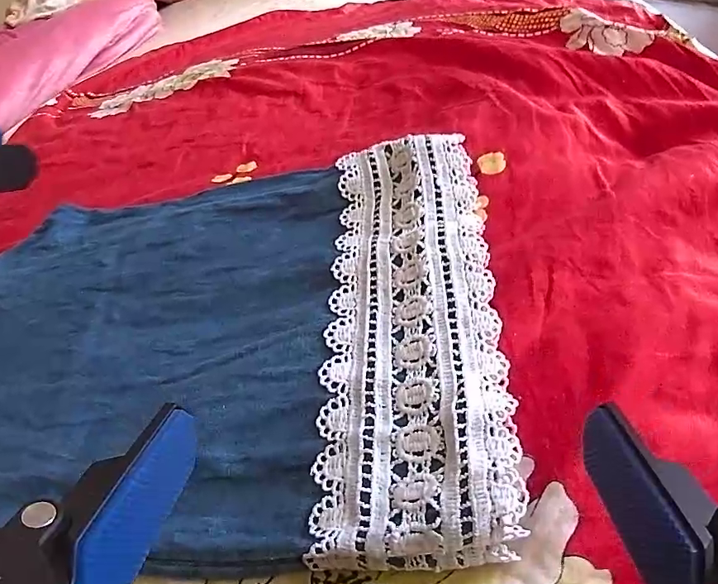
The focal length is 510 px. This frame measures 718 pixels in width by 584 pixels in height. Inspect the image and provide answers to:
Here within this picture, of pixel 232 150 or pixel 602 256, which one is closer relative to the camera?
pixel 602 256

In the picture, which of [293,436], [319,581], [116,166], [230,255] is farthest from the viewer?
[116,166]

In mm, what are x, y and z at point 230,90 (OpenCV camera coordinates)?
(-130, -199, 469)

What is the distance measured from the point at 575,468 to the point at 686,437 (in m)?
0.046

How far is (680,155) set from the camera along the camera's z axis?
24.7 centimetres

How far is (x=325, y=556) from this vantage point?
0.143m

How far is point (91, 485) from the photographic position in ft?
0.260

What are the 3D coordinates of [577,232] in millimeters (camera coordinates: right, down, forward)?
(101, -27, 220)

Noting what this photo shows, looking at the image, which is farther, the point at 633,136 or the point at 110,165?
the point at 110,165

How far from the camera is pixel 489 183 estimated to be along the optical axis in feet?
0.863

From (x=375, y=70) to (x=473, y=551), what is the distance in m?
0.409

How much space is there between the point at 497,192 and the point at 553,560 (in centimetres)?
18.5

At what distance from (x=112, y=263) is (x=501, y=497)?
243mm

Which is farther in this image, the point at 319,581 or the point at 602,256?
the point at 602,256

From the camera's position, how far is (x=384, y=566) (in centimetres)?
14.5

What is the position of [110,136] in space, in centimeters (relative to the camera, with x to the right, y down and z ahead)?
(-25.4, -15.5, 45.7)

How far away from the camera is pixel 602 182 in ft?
0.834

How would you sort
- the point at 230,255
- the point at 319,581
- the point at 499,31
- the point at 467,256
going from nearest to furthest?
1. the point at 319,581
2. the point at 467,256
3. the point at 230,255
4. the point at 499,31

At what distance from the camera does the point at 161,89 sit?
21.27 inches

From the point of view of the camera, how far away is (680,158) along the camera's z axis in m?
0.245

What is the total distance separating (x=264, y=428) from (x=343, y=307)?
60mm

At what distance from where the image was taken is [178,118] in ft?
1.467

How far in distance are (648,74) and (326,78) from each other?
28.4 centimetres
